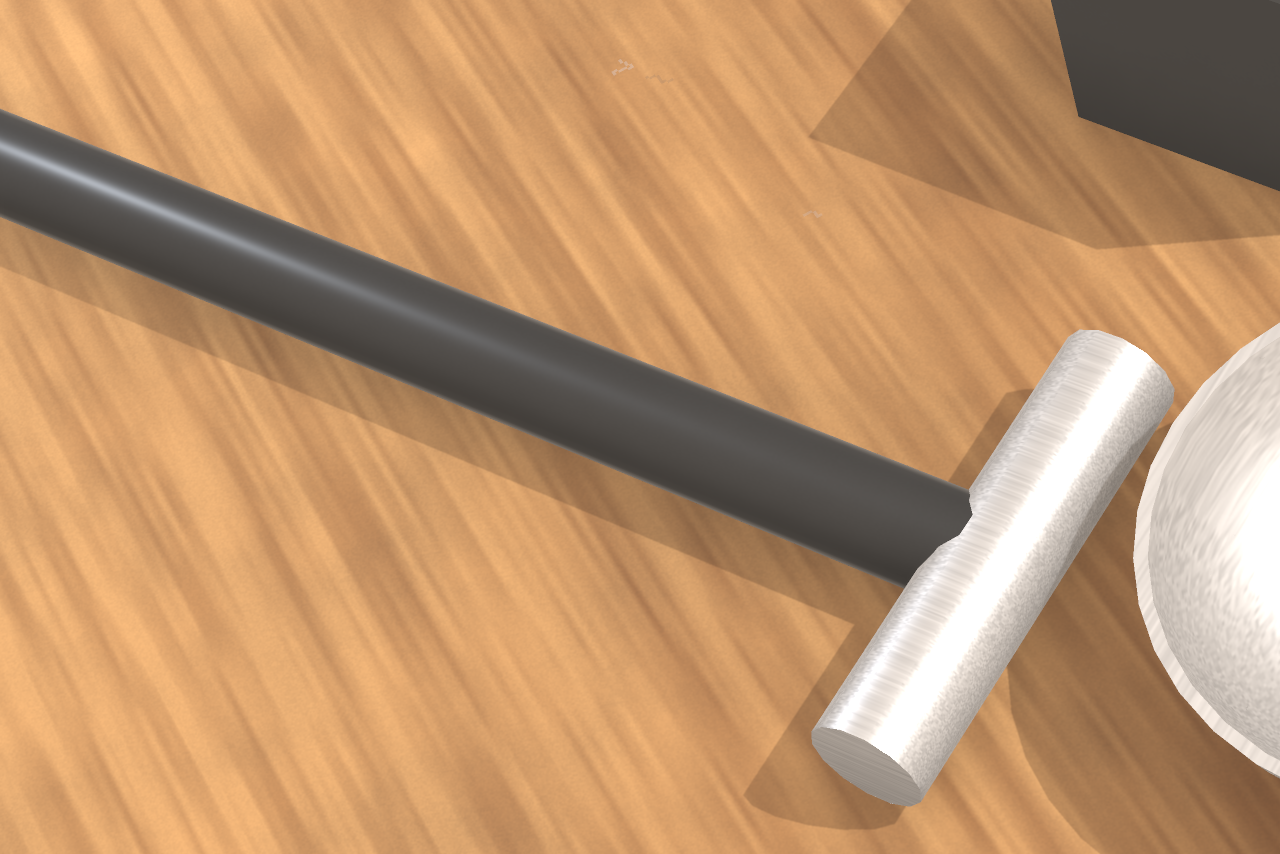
Tell me how far into the scene the hammer at x=670, y=434 sits, measured from the camera.
Answer: 34.2 in.
Estimate how far from the lens pixel x=141, y=230 is.
Answer: 37.1 in.
What's the z-distance of pixel x=1138, y=520 from the camera?
Answer: 32.0 in.
